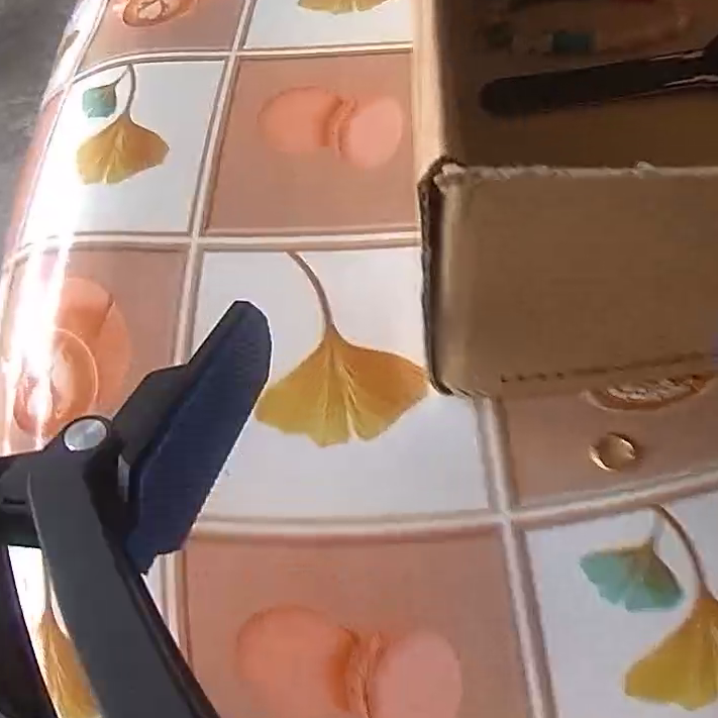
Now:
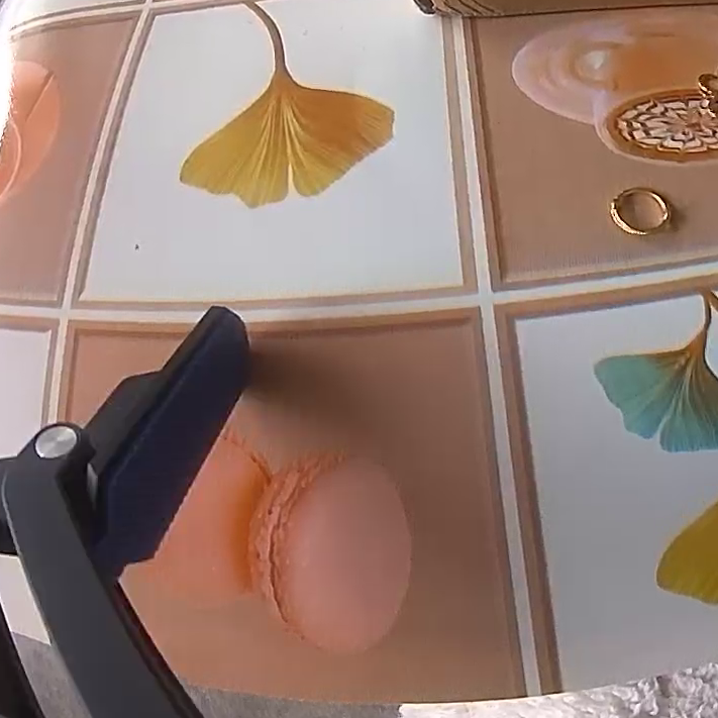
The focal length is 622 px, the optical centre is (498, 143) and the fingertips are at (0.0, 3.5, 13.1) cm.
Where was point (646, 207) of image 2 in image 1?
[617, 448]
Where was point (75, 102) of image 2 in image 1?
[141, 333]
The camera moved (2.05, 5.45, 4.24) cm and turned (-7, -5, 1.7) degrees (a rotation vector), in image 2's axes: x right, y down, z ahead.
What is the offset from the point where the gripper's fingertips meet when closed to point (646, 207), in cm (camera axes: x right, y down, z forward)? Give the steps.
Match in image 1: (617, 448)
Lens distortion: too large to triangulate
Depth by eye: about 13.0 cm
Right of the camera = (x - centre x) * depth / focal length = (646 - 498) * 13.0 / 622 = 3.1 cm
Down from the camera = (y - centre y) * depth / focal length = (207 - 143) * 13.0 / 622 = 1.3 cm
Offset = (right, down, depth) - fingertips = (3.1, 1.3, 13.0) - (0.0, 3.5, 13.1) = (3.1, -2.2, -0.1) cm
If I closed now, would that point be between the fingertips? no
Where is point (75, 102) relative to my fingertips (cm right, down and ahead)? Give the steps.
Match in image 1: (141, 333)
Lens distortion: too large to triangulate
Depth by eye: about 14.6 cm
Right of the camera: about -12.0 cm
Down from the camera: about -1.2 cm
Offset = (right, down, depth) - fingertips = (-12.0, -1.2, 14.6) - (0.0, 3.5, 13.1) = (-12.0, -4.7, 1.5) cm
If I closed now, would that point be between the fingertips? no
